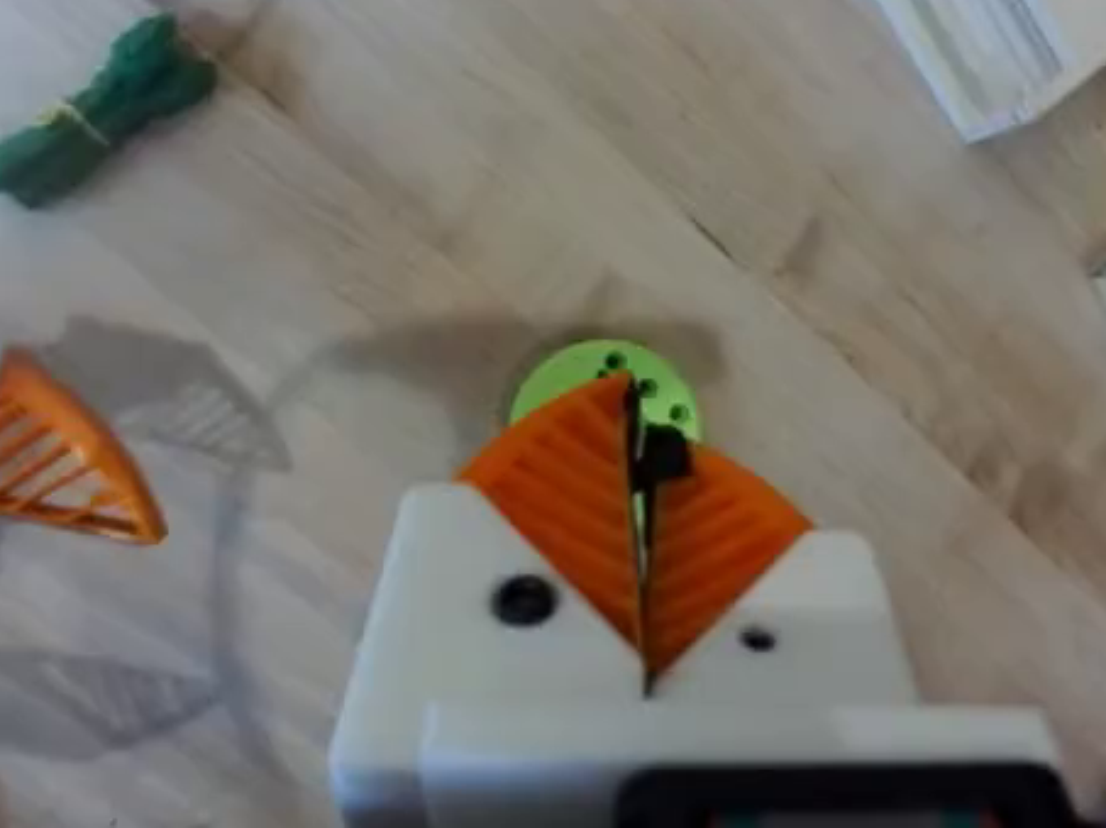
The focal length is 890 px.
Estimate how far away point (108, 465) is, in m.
0.224
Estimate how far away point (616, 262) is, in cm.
41.9
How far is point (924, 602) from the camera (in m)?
0.464
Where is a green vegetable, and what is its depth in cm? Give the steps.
Pixel: (93, 111)
Opposite edges: (5, 194), (188, 44)
Span in pixels = √((188 − 5)² + (194 − 44)²) = 237 px
True span ≈ 9.1 cm
Distance from the camera = focal length × true span ÷ span in pixels = 890 × 9.1 ÷ 237 = 34.2 cm
